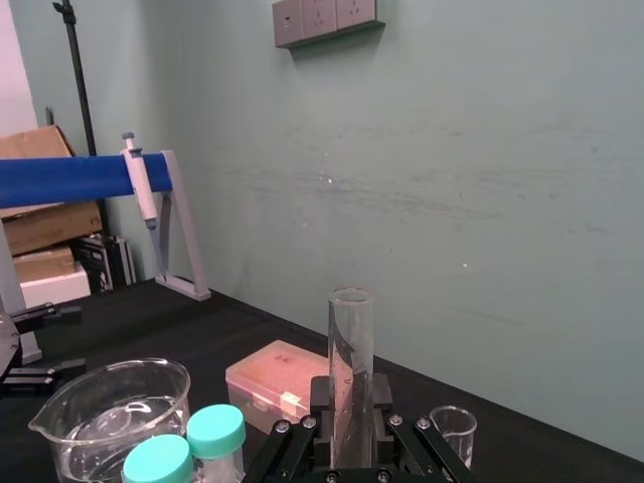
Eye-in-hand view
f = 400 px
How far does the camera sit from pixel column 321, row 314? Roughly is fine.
103 cm

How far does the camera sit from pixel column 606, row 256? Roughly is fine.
58 cm

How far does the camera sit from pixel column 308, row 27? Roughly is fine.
80 cm

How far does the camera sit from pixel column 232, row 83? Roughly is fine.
105 cm

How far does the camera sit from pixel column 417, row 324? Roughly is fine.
83 cm

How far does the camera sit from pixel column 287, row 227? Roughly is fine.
103 cm

